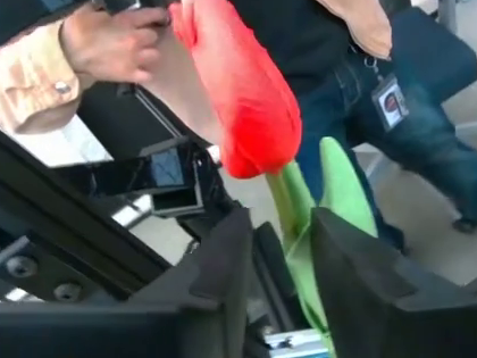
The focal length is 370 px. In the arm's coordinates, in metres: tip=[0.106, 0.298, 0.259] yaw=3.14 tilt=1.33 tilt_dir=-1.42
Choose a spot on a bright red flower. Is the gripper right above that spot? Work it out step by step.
Bright red flower: pixel (237, 88)
Going straight down, the gripper lands at: (289, 228)
Offset right in the image ≈ 0.009 m (measured parallel to the ground, though from here the point appears left of the landing spot)
Offset up in the image ≈ 0.009 m
Image right, in the arm's axes = (cos(yaw), sin(yaw)) = (cos(3.14), sin(3.14)) = (-1.000, 0.002)
Image up, in the arm's axes = (-sin(yaw), cos(yaw)) = (-0.002, -1.000)
Move = offset right × image right + offset up × image up = 0.009 × (-1.000, 0.002) + 0.009 × (-0.002, -1.000) = (-0.009, -0.009) m
Target = tip + move = (0.106, 0.298) + (-0.009, -0.009) = (0.097, 0.289) m
Distance to move = √((-0.009)² + (-0.009)²) = 0.013 m
Lined up (within 0.02 m)? 0.013 < 0.02, so yes
